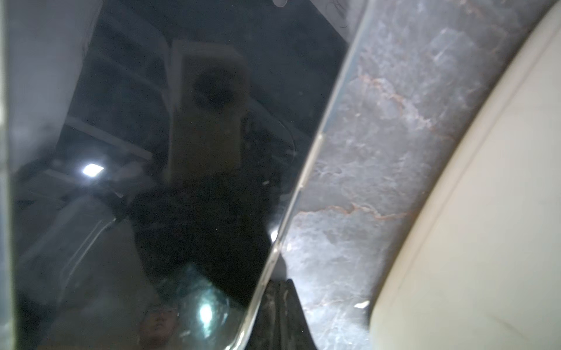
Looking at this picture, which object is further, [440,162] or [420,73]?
[440,162]

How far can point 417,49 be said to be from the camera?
3.01 inches

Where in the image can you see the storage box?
(485, 211)

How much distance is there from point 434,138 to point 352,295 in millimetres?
94

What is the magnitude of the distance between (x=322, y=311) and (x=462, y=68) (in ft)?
0.441

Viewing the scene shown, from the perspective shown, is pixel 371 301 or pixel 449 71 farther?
pixel 371 301

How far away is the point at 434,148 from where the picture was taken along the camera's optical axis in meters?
0.098

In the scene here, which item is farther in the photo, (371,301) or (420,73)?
(371,301)

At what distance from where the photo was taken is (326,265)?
0.103 m

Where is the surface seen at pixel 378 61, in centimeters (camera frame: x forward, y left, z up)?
(7.3, -3.7, 4.1)

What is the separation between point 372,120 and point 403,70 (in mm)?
21

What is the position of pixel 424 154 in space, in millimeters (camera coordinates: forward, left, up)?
(97, -73, 11)

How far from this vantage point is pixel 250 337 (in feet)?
0.204

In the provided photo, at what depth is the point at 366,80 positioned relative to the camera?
7.4 centimetres

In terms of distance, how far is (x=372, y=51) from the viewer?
2.80 inches

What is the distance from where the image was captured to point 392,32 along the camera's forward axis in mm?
71

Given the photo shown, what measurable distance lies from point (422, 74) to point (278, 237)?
0.287 feet

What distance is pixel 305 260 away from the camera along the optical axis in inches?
3.82
